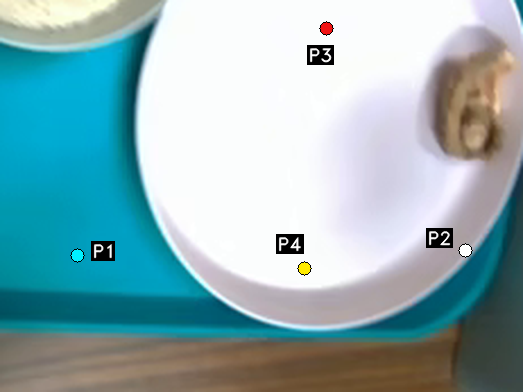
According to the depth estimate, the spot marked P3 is 344mm from the camera.
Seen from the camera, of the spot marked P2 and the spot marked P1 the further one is the spot marked P2.
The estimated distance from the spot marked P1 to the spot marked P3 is 148mm.
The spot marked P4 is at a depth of 356mm.
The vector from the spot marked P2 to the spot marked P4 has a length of 77mm.
